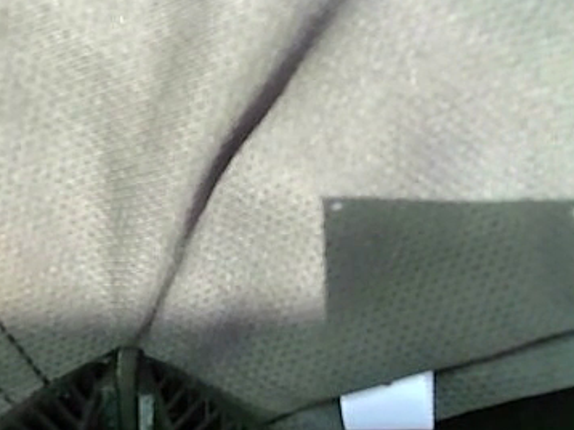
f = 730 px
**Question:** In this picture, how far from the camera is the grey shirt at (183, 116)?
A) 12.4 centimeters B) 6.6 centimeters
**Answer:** A)

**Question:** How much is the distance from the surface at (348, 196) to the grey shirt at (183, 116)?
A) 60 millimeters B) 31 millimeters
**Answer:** B)

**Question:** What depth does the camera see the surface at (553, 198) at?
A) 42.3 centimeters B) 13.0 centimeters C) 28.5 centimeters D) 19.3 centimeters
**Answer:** B)

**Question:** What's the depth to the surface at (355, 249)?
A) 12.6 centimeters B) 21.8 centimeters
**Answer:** A)

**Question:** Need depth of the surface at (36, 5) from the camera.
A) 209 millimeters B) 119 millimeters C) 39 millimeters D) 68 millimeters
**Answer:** B)

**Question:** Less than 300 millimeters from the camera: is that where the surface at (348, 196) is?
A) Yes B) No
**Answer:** A)

